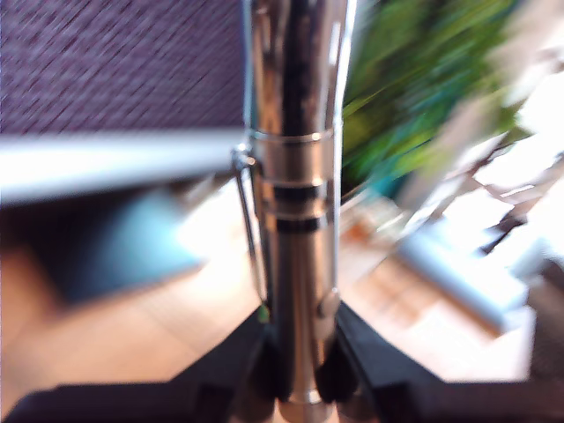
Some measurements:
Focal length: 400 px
How far is the surface at column 267, row 186 located from the metallic laser pointer at column 294, row 221, in inches? Number only.
Answer:
0.3
How far is the surface at column 77, row 95 located from the surface at column 214, row 257, in inches? Number only.
Answer:
10.8
How far is the surface at column 98, row 270 located from the surface at column 346, row 204, in inches? Number only.
Answer:
19.5
How far is the surface at column 132, row 380 located from the surface at column 293, row 233, in inches? Number only.
Answer:
13.1
The surface at column 293, row 233 is how far from the camera, in inches? Number only.
Answer:
3.1
